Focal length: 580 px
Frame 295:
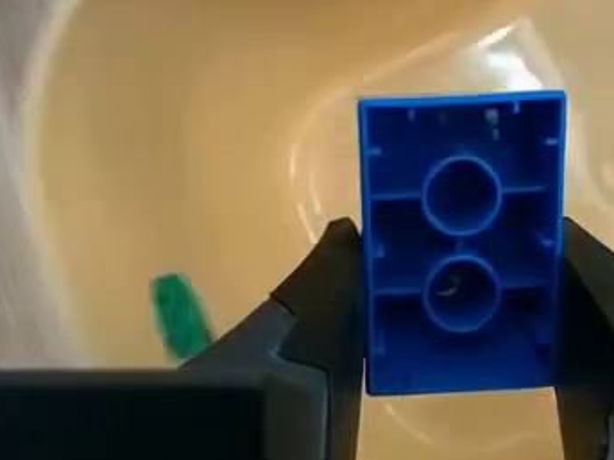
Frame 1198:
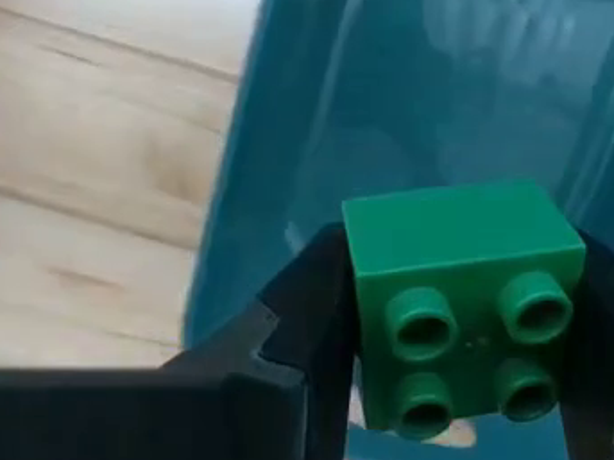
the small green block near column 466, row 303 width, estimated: 0.029 metres
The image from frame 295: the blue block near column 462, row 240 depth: 0.090 metres
